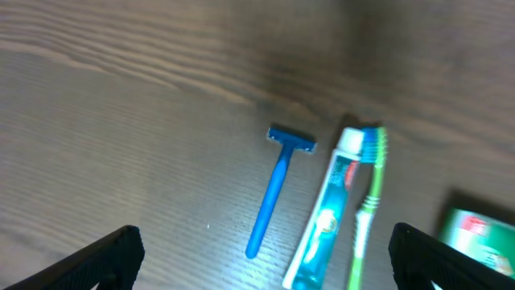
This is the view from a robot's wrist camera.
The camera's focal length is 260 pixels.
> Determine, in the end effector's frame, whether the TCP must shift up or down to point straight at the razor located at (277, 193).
down
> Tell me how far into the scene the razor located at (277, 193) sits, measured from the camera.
around 9.0 inches
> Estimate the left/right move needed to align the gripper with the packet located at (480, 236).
right: 6.2 inches
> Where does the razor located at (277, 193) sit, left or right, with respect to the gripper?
right
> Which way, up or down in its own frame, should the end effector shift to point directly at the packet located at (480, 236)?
down
